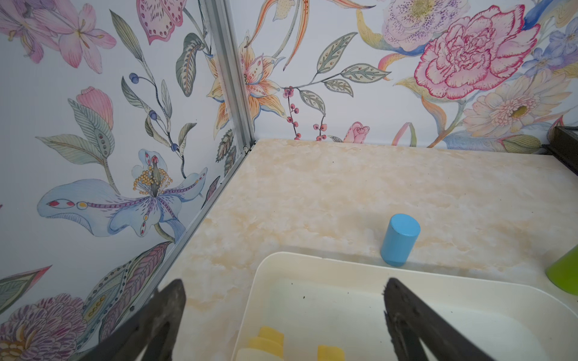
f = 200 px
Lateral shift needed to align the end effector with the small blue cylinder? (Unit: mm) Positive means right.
124
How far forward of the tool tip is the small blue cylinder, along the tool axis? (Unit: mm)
103
